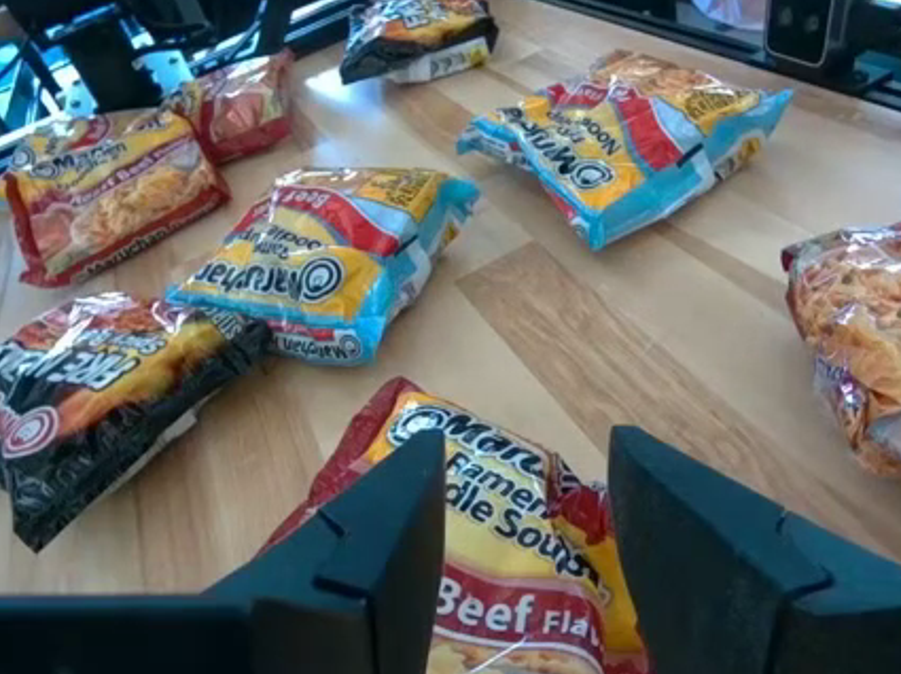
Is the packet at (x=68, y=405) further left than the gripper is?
Yep.

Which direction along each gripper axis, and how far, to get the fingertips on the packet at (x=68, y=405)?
Left: 163 mm / down: 60 mm / forward: 144 mm.

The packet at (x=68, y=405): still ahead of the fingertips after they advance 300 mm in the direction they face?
Nope.

